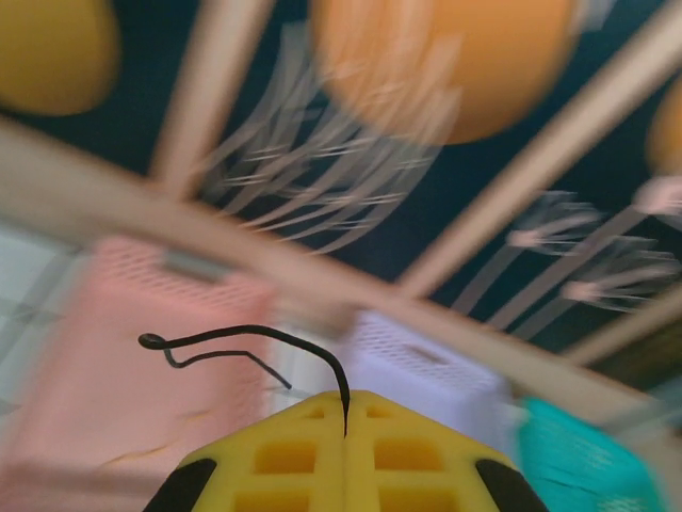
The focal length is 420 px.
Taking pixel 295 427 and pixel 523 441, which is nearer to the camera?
pixel 295 427

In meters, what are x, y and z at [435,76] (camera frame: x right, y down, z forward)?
(0.093, -0.176, 0.407)

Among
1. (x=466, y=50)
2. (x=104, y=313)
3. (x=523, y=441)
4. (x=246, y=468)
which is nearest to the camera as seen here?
(x=246, y=468)

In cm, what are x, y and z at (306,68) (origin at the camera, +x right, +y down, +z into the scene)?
(-3.1, -18.3, 40.5)

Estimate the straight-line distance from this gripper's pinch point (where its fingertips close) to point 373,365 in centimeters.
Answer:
56.7

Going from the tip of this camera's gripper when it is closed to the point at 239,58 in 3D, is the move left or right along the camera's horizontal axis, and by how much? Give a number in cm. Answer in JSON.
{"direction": "left", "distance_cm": 9.6}

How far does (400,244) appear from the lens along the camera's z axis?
55.7cm

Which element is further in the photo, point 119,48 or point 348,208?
point 348,208

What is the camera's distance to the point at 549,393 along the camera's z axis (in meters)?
0.811

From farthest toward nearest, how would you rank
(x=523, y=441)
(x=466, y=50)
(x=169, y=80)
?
(x=523, y=441), (x=169, y=80), (x=466, y=50)

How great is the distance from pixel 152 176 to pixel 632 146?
0.538 meters

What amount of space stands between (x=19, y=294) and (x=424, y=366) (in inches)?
21.04

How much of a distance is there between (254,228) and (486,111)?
30.5 centimetres

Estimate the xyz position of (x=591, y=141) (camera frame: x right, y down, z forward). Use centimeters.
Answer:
(27.2, -12.6, 44.9)

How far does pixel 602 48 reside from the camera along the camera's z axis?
386 millimetres

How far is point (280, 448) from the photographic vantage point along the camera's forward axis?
72 millimetres

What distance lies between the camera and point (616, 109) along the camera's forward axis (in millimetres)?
425

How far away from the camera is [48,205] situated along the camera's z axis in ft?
1.707

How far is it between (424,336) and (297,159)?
328 mm

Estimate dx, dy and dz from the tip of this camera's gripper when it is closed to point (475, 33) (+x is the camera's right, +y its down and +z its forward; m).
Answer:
(0.123, -0.238, 0.286)

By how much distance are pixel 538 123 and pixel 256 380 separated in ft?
1.352

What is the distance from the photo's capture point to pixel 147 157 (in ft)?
1.553

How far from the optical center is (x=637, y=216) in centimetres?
51.6

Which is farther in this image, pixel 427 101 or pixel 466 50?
pixel 427 101

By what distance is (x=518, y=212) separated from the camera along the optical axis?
51.8cm

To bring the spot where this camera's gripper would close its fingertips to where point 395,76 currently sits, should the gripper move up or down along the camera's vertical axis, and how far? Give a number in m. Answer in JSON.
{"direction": "up", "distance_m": 0.211}

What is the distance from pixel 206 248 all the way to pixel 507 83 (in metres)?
0.408
